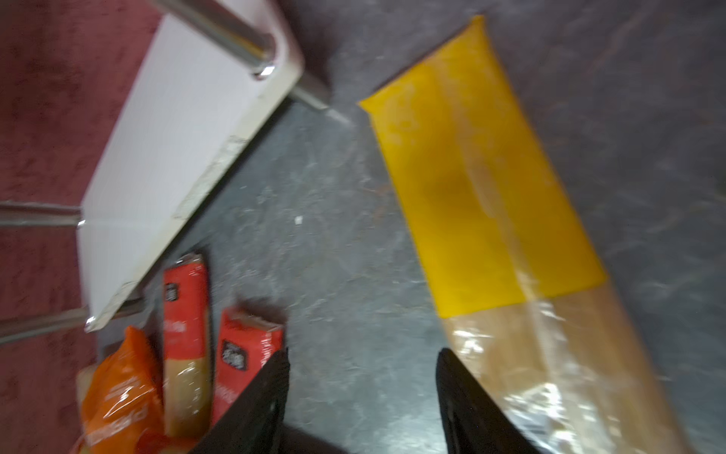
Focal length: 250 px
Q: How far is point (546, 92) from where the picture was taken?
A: 15.0 centimetres, roughly.
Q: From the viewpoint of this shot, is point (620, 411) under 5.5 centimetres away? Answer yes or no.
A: No.
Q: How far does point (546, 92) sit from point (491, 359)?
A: Approximately 14.7 centimetres.
